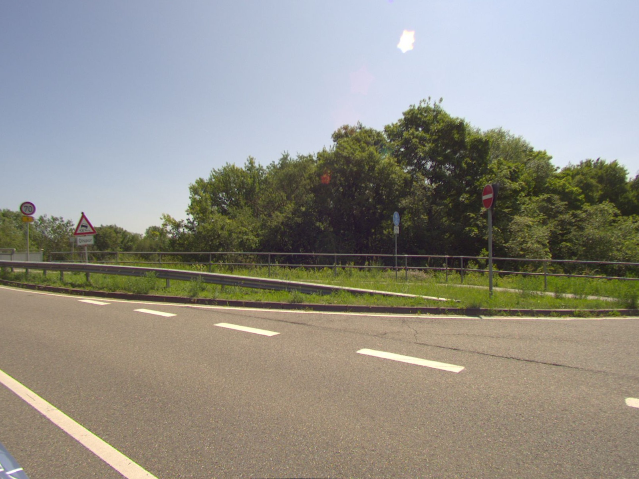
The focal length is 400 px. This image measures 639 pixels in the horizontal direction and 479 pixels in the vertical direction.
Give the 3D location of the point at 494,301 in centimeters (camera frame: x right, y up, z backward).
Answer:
(393, -137, -922)

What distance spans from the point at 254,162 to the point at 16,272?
22.1 metres

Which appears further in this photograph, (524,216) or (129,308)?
(524,216)

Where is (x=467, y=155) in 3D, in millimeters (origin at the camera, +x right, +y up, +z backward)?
(11768, 6511, -32604)

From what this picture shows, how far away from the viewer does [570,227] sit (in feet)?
97.1

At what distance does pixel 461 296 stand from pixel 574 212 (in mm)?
27339

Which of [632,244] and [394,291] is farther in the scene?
[632,244]

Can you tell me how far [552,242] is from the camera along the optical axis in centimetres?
3042

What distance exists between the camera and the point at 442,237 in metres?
26.2

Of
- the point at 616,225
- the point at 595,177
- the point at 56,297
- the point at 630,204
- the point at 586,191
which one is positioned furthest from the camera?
the point at 595,177

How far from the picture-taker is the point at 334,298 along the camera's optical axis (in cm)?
968

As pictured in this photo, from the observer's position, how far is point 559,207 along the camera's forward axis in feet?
105

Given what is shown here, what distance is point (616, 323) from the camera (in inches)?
315

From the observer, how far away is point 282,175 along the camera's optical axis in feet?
100

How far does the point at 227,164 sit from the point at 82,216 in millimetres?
23053

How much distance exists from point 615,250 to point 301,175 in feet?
72.5

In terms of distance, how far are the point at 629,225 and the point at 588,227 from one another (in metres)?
4.99

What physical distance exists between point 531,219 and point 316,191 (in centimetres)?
1292

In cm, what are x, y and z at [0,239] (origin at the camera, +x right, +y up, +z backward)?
(-4629, -3, -5542)

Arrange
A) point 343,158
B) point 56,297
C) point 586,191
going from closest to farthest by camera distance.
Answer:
point 56,297 < point 343,158 < point 586,191

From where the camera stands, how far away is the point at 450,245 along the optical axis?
26569 millimetres

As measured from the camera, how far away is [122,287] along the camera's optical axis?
1223cm

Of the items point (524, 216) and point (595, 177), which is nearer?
point (524, 216)
